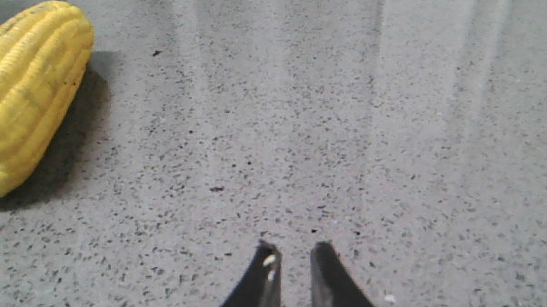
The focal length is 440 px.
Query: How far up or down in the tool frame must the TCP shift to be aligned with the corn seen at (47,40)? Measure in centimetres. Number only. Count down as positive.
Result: -4.4
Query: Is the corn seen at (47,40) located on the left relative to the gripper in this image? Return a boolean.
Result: True
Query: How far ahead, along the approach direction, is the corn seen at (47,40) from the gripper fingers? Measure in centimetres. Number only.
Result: 14.0
